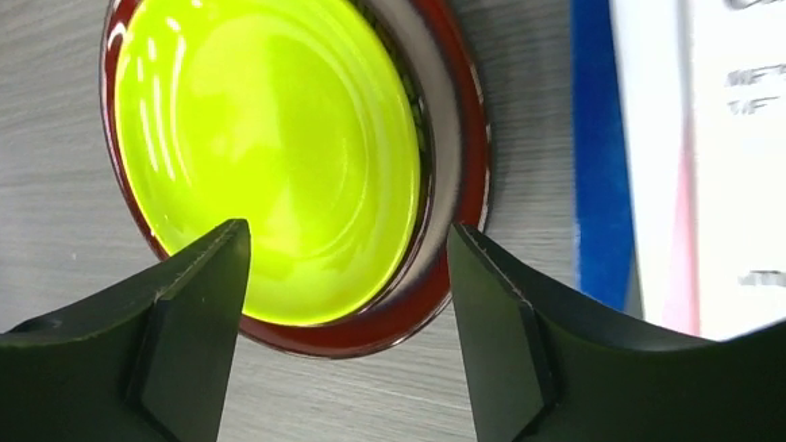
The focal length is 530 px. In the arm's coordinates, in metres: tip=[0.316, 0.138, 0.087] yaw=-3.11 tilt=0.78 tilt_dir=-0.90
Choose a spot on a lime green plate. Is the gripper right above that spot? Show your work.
Lime green plate: at (262, 110)
Going straight down, the gripper lands at: (405, 196)
Gap right in the image ≈ -0.068 m
Gap up in the image ≈ 0.023 m
Image right, in the arm's axes = (cos(yaw), sin(yaw)) = (cos(-3.11), sin(-3.11)) = (-1.000, -0.032)
Image up, in the arm's axes = (-sin(yaw), cos(yaw)) = (0.032, -1.000)
Move = gap right × image right + gap up × image up = -0.068 × (-1.000, -0.032) + 0.023 × (0.032, -1.000) = (0.069, -0.021) m
Goal = tip + move = (0.316, 0.138) + (0.069, -0.021) = (0.385, 0.117) m
Distance to move = √(0.069² + (-0.021)²) = 0.072 m
Lined up (within 0.02 m)? 0.072 ≥ 0.02, so no
